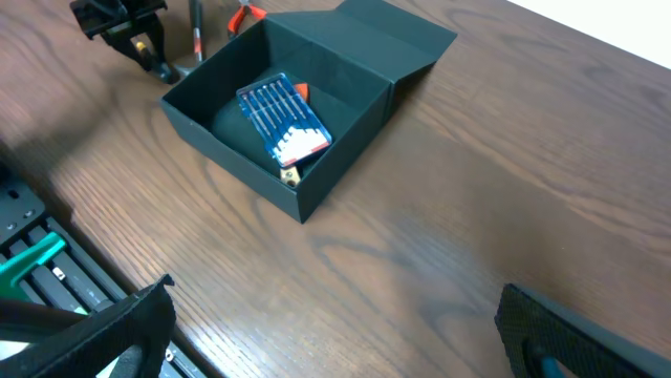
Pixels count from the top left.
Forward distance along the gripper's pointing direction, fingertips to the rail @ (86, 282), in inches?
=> 7.5
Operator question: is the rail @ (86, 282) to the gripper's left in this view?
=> yes
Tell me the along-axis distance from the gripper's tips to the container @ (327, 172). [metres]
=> 0.271
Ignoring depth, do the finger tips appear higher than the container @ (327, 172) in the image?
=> no
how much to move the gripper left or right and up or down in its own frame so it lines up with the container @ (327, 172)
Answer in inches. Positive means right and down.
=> (-0.3, 2.7)
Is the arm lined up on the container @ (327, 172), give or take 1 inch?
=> no
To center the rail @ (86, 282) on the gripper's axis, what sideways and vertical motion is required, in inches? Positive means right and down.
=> (-9.6, 6.1)
